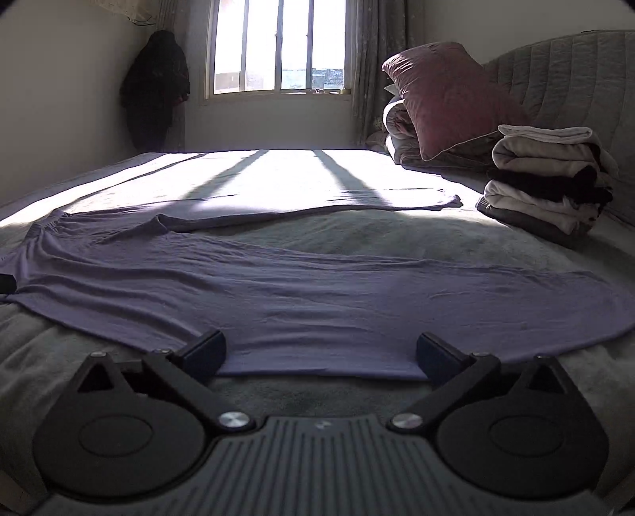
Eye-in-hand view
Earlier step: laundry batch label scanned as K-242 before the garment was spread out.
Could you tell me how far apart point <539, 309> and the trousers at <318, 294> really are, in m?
0.17
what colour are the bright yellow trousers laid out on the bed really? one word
Purple
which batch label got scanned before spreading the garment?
Batch label K-242
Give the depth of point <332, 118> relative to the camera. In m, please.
2.45
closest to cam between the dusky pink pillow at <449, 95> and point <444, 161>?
dusky pink pillow at <449, 95>
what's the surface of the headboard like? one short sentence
It has a quilted, stitched pattern.
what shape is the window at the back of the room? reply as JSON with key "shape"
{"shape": "rectangular"}
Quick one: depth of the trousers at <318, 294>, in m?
0.20
